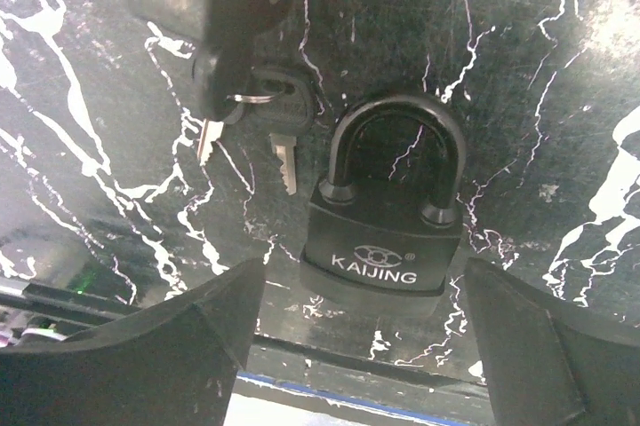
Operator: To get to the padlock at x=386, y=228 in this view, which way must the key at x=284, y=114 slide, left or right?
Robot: Right.
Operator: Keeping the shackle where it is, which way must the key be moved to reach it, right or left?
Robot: Right.
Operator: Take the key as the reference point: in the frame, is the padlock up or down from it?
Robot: Down.
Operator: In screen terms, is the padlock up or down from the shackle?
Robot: Down.
